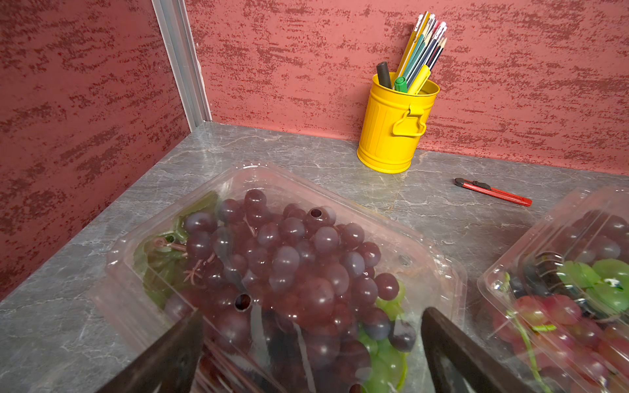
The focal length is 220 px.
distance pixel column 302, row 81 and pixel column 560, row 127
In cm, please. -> 45.6 cm
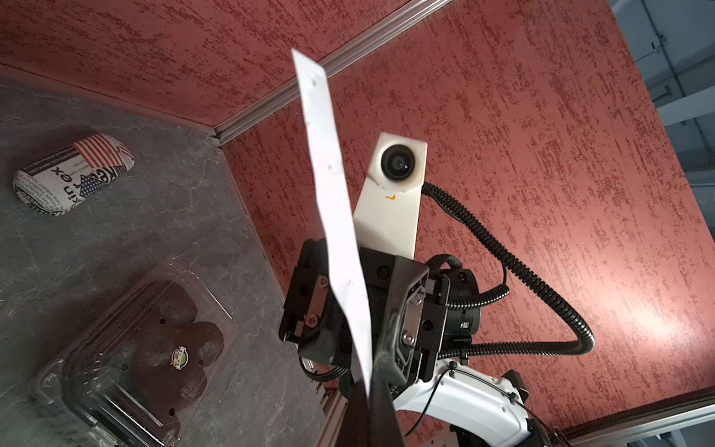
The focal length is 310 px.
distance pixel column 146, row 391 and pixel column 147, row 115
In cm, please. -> 49.1 cm
